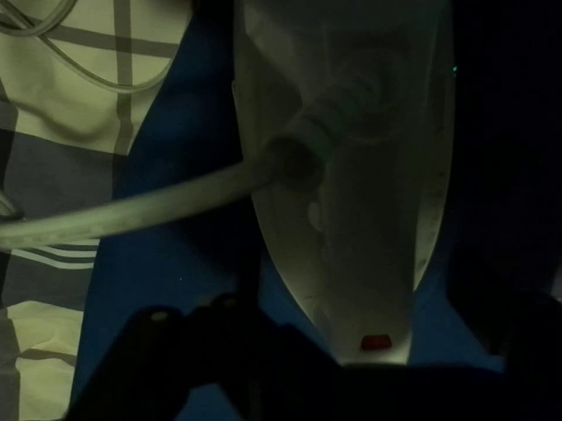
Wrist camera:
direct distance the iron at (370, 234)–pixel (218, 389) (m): 0.263
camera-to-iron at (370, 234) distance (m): 0.142
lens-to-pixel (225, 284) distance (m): 0.308
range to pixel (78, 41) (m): 0.251
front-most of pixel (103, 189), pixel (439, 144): pixel (439, 144)
